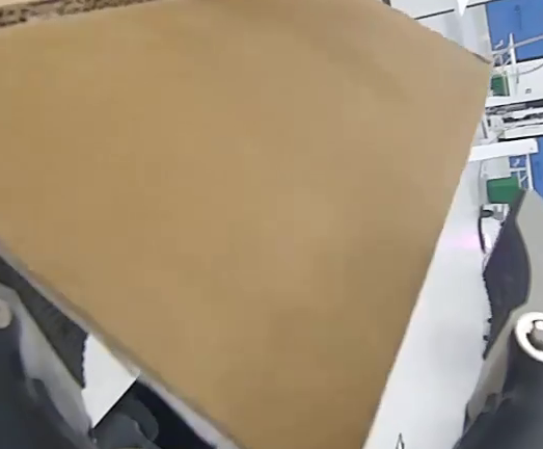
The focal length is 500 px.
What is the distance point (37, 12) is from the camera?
0.137 m

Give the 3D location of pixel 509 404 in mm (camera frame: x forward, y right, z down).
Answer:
(77, 36, 27)

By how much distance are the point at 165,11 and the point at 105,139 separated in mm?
82

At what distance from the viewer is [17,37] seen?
0.126m

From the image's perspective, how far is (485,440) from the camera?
0.073 m

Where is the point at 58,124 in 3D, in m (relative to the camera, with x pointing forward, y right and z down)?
(0.114, -0.050, -0.024)

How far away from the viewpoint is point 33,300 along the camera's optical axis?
0.301ft

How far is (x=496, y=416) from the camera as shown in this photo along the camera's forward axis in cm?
7.7

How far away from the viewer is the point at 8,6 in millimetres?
127

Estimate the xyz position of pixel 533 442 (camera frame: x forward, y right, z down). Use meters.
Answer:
(0.071, 0.036, 0.030)

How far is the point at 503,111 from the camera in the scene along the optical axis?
446.5 cm

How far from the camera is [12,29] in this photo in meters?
0.128

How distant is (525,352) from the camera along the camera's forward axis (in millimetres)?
82
